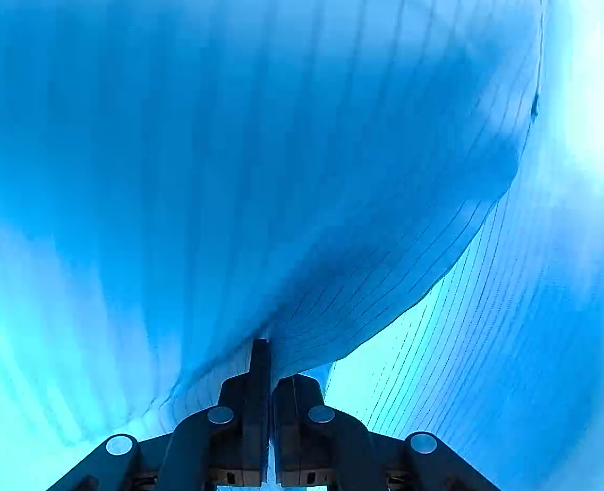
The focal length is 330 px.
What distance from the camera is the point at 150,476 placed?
0.182ft

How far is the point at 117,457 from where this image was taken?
5.4cm

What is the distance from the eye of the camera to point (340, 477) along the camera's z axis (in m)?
0.055

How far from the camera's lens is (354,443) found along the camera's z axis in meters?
0.064

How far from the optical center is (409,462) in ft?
0.198

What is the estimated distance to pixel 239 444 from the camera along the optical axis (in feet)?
0.228

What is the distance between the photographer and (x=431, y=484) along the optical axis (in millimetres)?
51

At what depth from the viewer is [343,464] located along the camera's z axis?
5.8cm
